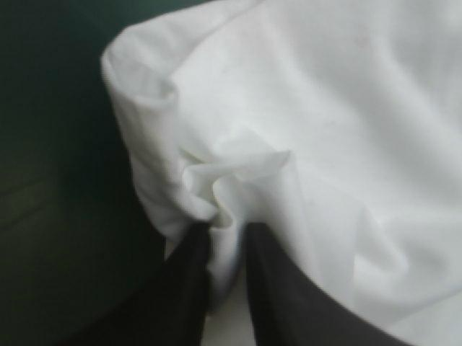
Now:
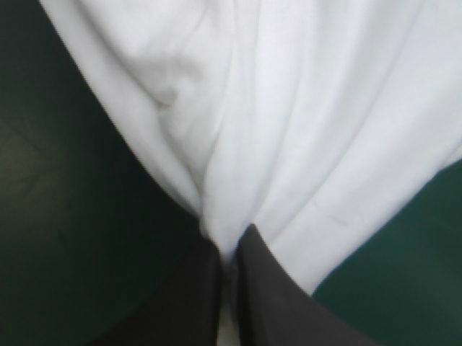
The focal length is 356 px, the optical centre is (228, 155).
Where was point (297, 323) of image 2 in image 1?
on the gripper
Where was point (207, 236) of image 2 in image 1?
on the gripper
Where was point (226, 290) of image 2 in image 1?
on the gripper
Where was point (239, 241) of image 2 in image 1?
on the gripper
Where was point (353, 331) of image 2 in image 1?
on the gripper
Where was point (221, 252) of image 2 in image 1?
on the gripper
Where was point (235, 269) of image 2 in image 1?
on the gripper
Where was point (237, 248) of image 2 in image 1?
on the gripper
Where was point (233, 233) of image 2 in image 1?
moved
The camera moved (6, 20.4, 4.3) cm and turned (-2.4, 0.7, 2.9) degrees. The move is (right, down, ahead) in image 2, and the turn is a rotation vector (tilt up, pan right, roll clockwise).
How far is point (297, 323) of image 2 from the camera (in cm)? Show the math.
In image 1: it moves with the camera, so can't triangulate
Depth ≈ 6.5 cm
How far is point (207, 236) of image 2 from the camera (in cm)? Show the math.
In image 1: it moves with the camera, so can't triangulate
Depth ≈ 10.1 cm
